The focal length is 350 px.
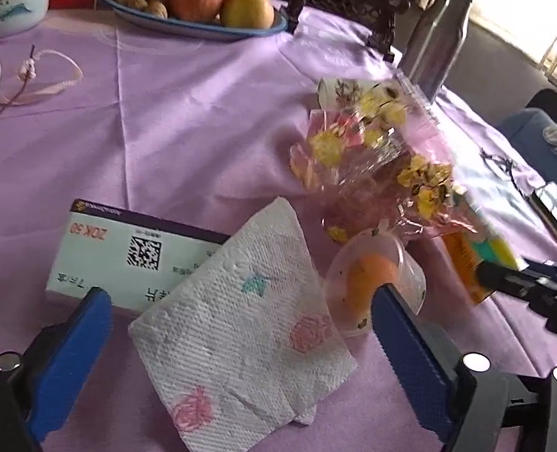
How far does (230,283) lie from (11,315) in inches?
4.09

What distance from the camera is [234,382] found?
0.129 m

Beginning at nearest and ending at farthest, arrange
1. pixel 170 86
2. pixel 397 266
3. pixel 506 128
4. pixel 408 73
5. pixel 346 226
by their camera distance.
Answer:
pixel 397 266
pixel 346 226
pixel 170 86
pixel 408 73
pixel 506 128

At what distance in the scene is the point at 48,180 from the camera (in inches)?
6.99

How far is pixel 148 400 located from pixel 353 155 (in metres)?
0.156

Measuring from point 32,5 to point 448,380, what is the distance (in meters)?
0.480

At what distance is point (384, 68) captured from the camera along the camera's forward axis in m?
0.564

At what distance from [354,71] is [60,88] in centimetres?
41.5

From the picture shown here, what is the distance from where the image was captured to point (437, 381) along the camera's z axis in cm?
7.3

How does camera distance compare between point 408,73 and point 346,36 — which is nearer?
point 408,73

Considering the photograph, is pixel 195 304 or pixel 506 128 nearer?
pixel 195 304

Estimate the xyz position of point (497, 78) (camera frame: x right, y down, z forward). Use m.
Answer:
(0.883, -0.550, 1.094)

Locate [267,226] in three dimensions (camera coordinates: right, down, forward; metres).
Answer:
(-0.005, 0.000, 0.152)

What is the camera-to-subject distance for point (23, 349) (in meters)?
0.115

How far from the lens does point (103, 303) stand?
0.102 m

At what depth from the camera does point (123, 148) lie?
0.709 feet

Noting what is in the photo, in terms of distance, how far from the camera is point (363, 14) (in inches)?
22.76

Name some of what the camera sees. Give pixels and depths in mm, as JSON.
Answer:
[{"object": "fruit plate", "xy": [202, 7], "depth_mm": 401}, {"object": "crinkled floral wrapper", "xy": [379, 172], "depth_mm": 176}, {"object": "patterned paper napkin", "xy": [242, 337], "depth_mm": 135}, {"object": "purple tablecloth", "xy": [157, 127], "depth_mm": 242}, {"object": "white printed box", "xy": [128, 254], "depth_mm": 134}]
